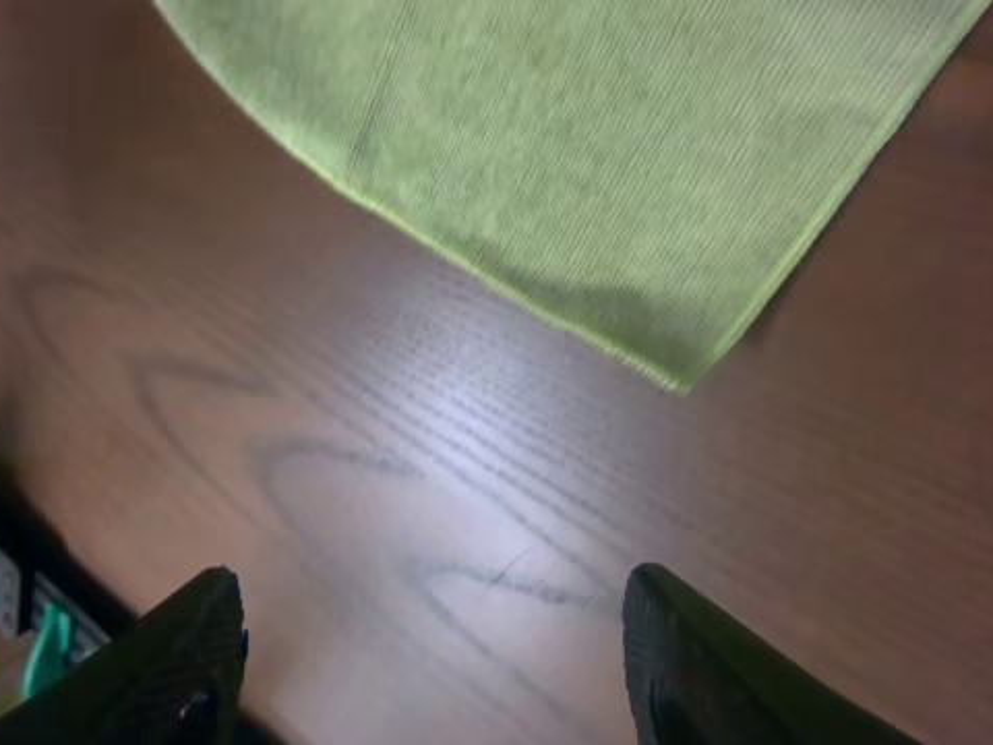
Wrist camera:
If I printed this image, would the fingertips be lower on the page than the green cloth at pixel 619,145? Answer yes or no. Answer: Yes.
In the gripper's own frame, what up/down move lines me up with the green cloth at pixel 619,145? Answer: 0.046 m up.
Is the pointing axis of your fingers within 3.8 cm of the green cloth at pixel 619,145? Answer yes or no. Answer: no
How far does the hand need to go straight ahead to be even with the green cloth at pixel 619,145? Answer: 0.162 m forward.
